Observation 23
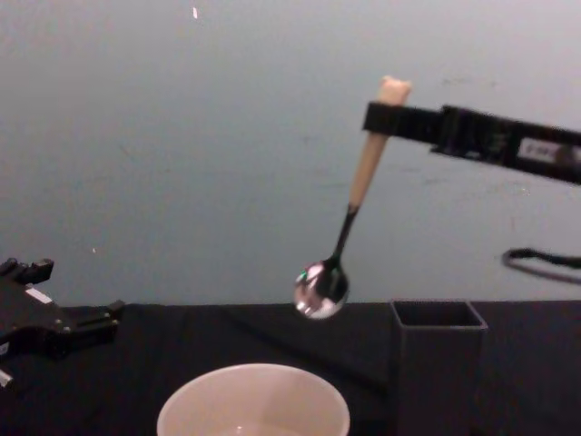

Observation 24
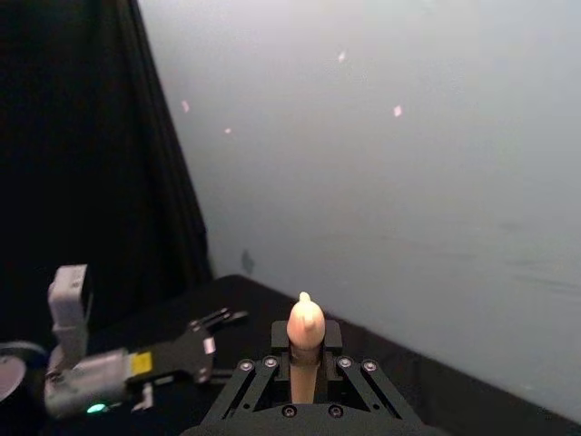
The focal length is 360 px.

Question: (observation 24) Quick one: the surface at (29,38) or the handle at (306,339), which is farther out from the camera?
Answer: The surface at (29,38).

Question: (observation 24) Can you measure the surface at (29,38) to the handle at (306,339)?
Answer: ~1.001 m.

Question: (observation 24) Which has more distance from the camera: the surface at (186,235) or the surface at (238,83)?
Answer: The surface at (186,235).

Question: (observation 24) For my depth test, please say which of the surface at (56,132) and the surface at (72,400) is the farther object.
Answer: The surface at (56,132).

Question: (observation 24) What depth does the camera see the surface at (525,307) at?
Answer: ~0.400 m.

